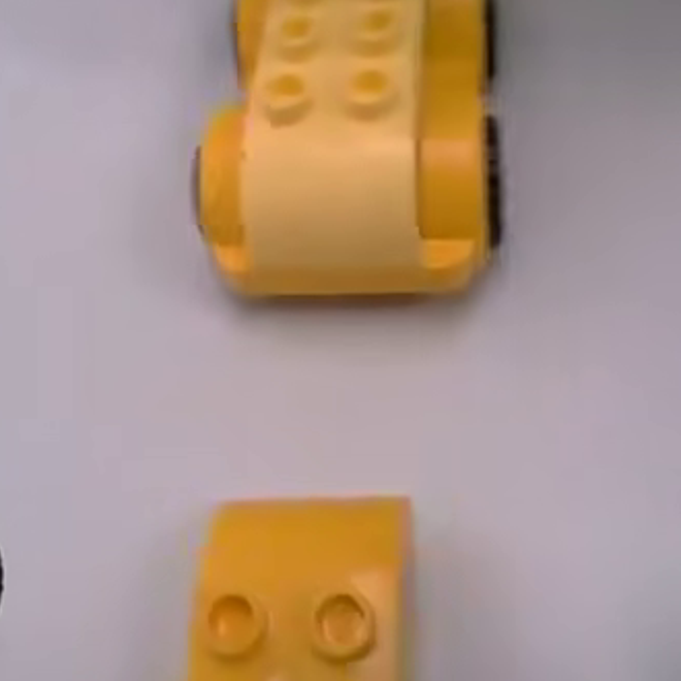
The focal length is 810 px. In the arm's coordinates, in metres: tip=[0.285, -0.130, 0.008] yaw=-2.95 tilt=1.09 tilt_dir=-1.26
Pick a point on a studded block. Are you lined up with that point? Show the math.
Studded block: at (296, 626)
Where the gripper would land, going straight down: (400, 604)
Offset right in the image ≈ -0.015 m
Offset up in the image ≈ -0.002 m
Image right, in the arm's axes = (cos(yaw), sin(yaw)) = (cos(-2.95), sin(-2.95)) = (-0.982, -0.190)
Image up, in the arm's axes = (-sin(yaw), cos(yaw)) = (0.190, -0.982)
Move = offset right * image right + offset up * image up = -0.015 * (-0.982, -0.190) + (-0.002) * (0.190, -0.982) = (0.014, 0.005) m
Target = tip + move = (0.285, -0.130) + (0.014, 0.005) = (0.299, -0.125) m
Distance to move = sqrt(0.014^2 + 0.005^2) = 0.015 m
Lined up (within 0.02 m)? 0.015 < 0.02, so yes
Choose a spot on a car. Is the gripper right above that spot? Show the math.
Car: at (339, 133)
Where the gripper would land, going straight down: (400, 604)
Offset right in the image ≈ -0.004 m
Offset up in the image ≈ 0.075 m
Image right, in the arm's axes = (cos(yaw), sin(yaw)) = (cos(-2.95), sin(-2.95)) = (-0.982, -0.190)
Image up, in the arm's axes = (-sin(yaw), cos(yaw)) = (0.190, -0.982)
Move = offset right * image right + offset up * image up = -0.004 * (-0.982, -0.190) + 0.075 * (0.190, -0.982) = (0.018, -0.073) m
Target = tip + move = (0.285, -0.130) + (0.018, -0.073) = (0.303, -0.203) m
Distance to move = sqrt(0.018^2 + (-0.073)^2) = 0.075 m
Lined up (within 0.02 m)? 0.075 >= 0.02, so no
